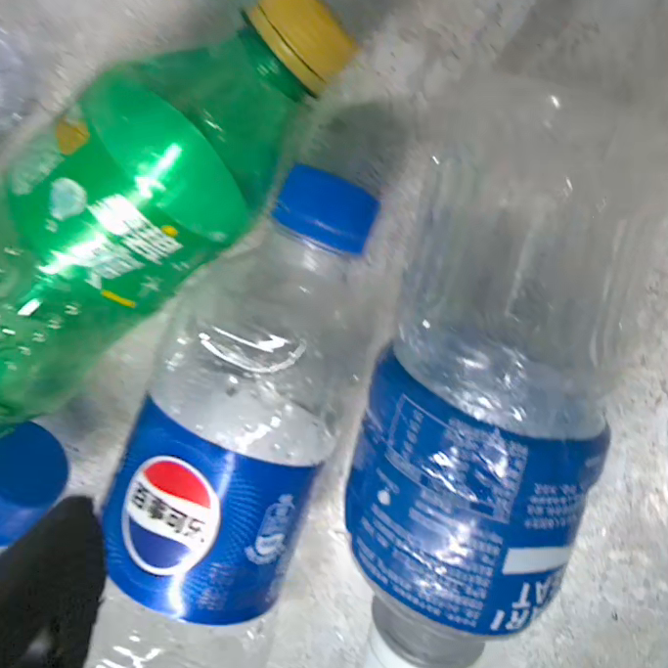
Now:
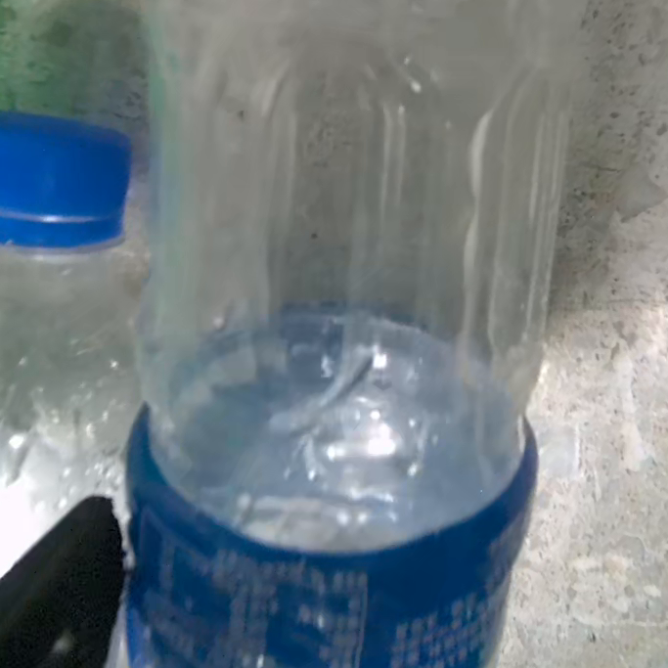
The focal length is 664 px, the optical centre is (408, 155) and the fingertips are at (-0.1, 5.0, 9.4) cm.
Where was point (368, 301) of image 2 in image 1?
[537, 310]
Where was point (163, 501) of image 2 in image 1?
[413, 390]
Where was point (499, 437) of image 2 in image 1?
[596, 406]
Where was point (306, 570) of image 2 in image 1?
[497, 437]
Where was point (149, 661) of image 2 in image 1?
[384, 488]
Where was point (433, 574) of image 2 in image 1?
[557, 463]
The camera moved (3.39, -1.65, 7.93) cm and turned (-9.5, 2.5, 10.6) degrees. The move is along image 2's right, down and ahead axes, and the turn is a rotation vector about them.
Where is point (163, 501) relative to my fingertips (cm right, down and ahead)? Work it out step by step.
Match in image 1: (413, 390)
Lens distortion: small
Corrected for the turn = (413, 390) rotated by (9.5, -2.5, -10.6) degrees = (416, 270)
Disparity in x = 416 - 163 = 253 px
Pixels from centre = 416 - 408 = 8 px
Depth = (focal length * move right - pixels from centre * move ahead) / disparity = (664 * 3.39 - 8 * 7.93) / 253 = (2250.96 - 63.44) / 253 = 2187.52 / 253 = 8.6 cm
Right of the camera: about -3.2 cm
Down from the camera: about 4.2 cm
Offset = (right, down, depth) - fingertips = (-3.2, 4.2, 8.6) - (-0.1, 5.0, 9.4) = (-3.1, -0.8, -0.8) cm
Between the fingers? maybe
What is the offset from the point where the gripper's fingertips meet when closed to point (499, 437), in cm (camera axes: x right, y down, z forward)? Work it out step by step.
Match in image 1: (596, 406)
Lens distortion: small
Corrected for the turn = (596, 406) rotated by (9.5, -2.5, -10.6) degrees = (589, 251)
Disparity in y = 251 - 437 = -186 px
Pixels from centre = 251 - 155 = 96 px
Depth = (focal length * move down - pixels from centre * move ahead) / disparity = (664 * (-1.65) - 96 * 7.93) / (-186) = (-1095.6 - 761.28) / (-186) = -1856.88 / (-186) = 10.0 cm
Right of the camera: about 1.4 cm
Down from the camera: about 4.0 cm
Offset = (right, down, depth) - fingertips = (1.4, 4.0, 10.0) - (-0.1, 5.0, 9.4) = (1.5, -1.0, 0.6) cm
Between the fingers? maybe
